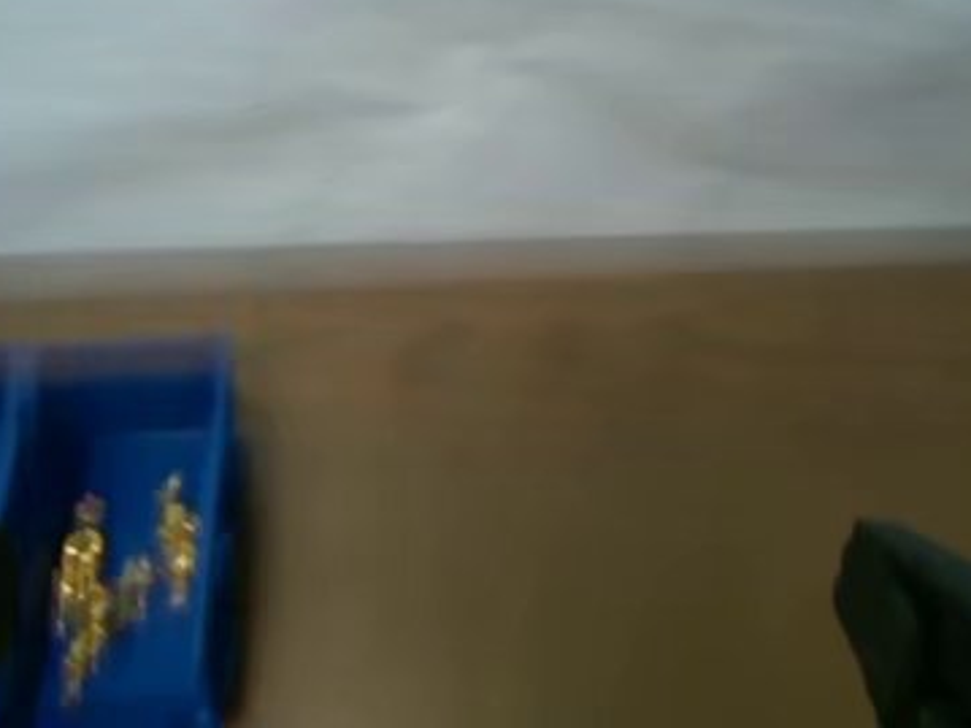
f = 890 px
vertical offset of the gold candies near 87,564 from the tool axis in the tool frame?
[A] down: 25.8 cm [B] up: 25.8 cm
[A] down: 25.8 cm
Before grasping the gold candies near 87,564, does the gripper need to go left?
[A] Yes [B] No
[A] Yes
Does the TCP fall short of the gold candies near 87,564 after 15 cm along its heading?
[A] Yes [B] No
[A] Yes
